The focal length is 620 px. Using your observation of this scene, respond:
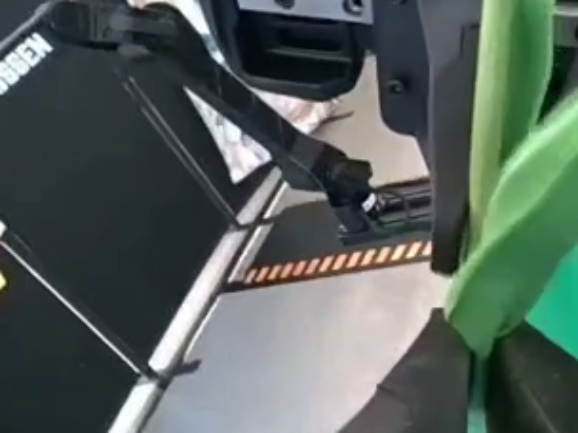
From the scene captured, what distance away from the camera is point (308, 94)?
19.0 cm

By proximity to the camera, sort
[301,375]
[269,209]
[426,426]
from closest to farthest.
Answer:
[426,426], [301,375], [269,209]

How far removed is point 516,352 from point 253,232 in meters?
2.907

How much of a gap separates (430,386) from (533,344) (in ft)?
0.067

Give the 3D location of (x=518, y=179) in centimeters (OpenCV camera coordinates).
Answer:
(3.5, -0.6, 8.9)

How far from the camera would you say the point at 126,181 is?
8.300 ft

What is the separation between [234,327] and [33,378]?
0.698 meters

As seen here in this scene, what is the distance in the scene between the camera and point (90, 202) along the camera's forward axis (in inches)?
93.20

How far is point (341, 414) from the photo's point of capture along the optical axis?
5.805 ft

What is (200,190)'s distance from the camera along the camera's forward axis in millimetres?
2863

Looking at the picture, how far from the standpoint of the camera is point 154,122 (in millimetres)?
2698

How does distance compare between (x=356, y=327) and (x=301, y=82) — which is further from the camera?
(x=356, y=327)

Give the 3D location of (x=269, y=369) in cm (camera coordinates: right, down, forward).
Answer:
(-6.0, 51.8, 212.4)

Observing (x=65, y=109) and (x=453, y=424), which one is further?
(x=65, y=109)

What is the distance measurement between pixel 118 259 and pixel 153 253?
0.557ft

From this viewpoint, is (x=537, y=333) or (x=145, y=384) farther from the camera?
(x=145, y=384)

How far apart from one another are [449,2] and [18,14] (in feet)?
7.854

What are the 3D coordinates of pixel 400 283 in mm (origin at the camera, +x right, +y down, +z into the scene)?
(384, 231, 2088)

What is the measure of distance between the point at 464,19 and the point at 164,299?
2.546 metres

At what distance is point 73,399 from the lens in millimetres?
2136

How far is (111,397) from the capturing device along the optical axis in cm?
227.3

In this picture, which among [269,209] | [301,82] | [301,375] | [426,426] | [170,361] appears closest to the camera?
[426,426]

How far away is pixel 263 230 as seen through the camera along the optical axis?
293.8 centimetres
